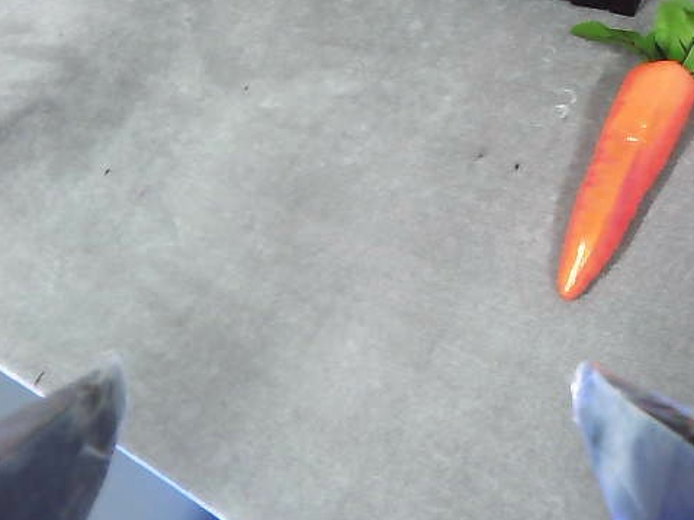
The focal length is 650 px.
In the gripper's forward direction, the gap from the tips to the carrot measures 9.3 inches.
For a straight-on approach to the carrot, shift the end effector 6.2 inches to the right and 0.9 inches up.
